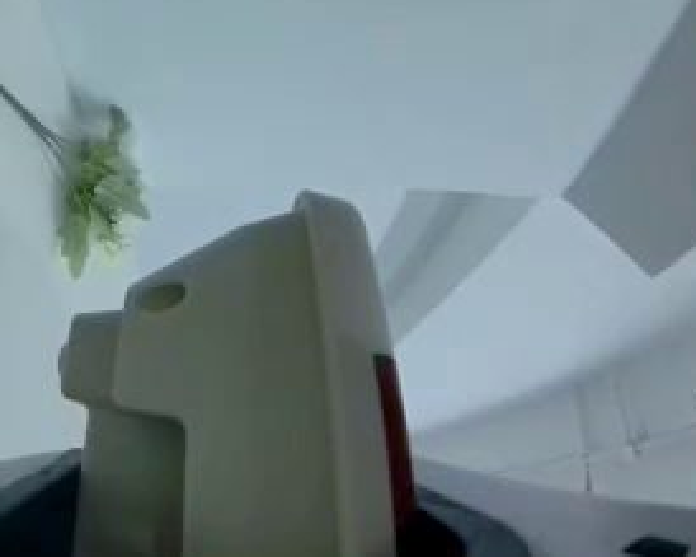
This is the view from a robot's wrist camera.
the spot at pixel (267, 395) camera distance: 7 cm
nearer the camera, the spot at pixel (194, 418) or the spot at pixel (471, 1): The spot at pixel (194, 418)
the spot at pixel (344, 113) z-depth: 46 cm
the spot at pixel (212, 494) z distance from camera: 7 cm
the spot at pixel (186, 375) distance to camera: 7 cm
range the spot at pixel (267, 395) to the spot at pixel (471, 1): 45 cm
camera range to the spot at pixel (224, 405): 7 cm
